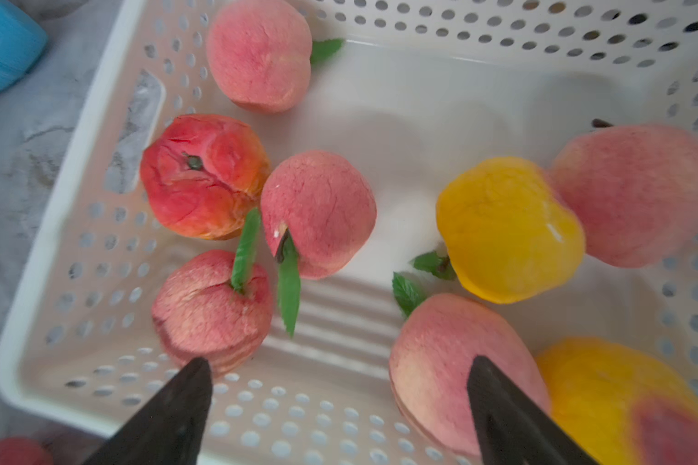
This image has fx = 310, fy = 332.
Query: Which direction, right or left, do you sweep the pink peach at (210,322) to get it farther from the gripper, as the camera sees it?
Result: left
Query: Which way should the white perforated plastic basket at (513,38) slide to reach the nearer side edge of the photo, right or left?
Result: right
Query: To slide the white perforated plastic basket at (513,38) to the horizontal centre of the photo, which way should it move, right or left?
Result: left
